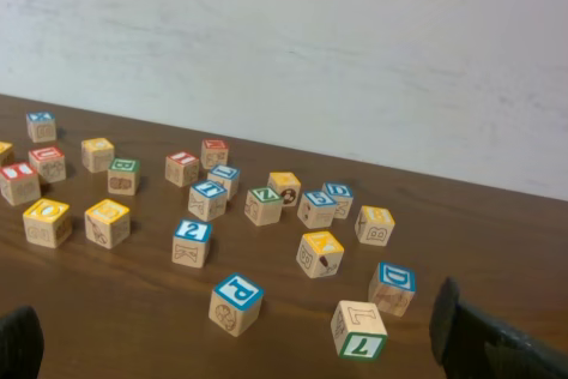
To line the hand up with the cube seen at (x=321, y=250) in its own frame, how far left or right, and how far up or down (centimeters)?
8.0 cm right, then 12.2 cm down
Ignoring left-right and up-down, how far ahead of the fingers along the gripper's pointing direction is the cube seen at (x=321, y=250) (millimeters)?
237 mm
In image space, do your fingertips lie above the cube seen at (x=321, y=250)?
no
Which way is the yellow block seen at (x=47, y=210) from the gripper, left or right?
left
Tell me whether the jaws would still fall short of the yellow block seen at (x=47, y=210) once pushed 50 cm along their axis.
no
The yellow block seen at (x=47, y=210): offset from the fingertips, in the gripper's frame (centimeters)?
17.0 cm left, then 8.4 cm down, then 24.0 cm forward
